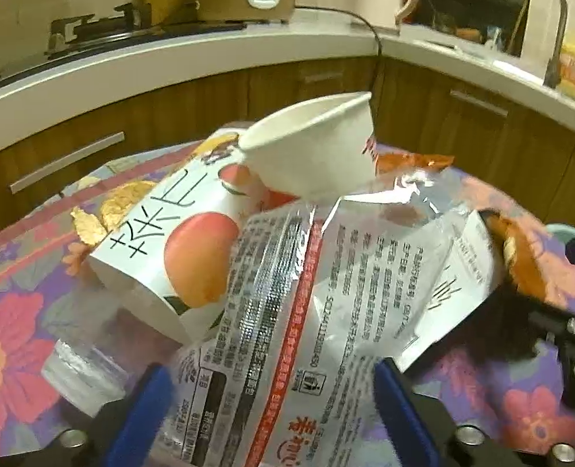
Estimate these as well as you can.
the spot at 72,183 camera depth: 31.7 cm
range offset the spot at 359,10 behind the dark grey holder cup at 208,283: not visible
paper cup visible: yes
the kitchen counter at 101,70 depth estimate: 30.3 cm
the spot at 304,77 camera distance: 60.9 cm
